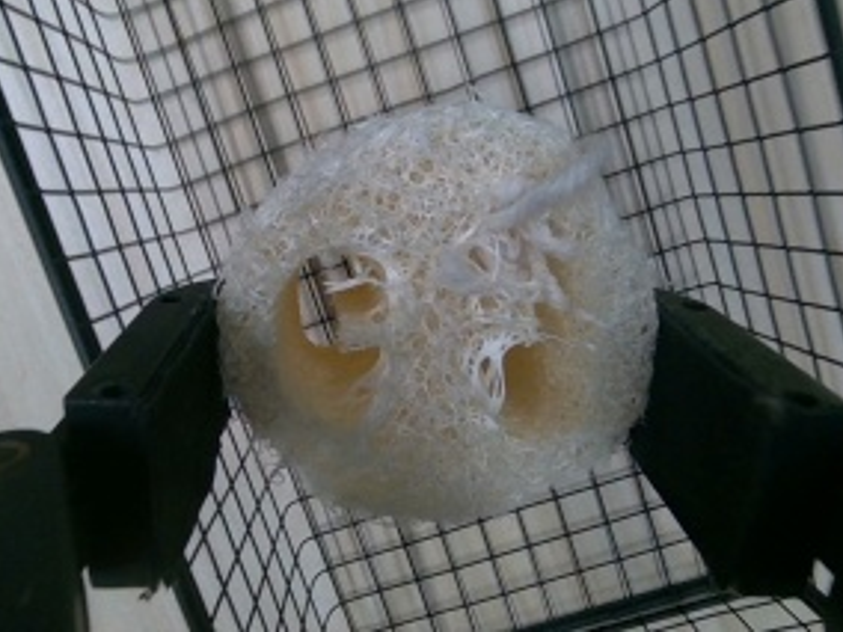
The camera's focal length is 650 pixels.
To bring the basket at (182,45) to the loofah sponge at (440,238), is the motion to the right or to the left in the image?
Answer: right
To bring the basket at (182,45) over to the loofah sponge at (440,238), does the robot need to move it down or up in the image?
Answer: down
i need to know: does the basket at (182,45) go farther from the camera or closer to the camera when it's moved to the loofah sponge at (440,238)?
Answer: closer
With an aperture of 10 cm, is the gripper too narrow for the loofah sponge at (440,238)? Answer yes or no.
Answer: No
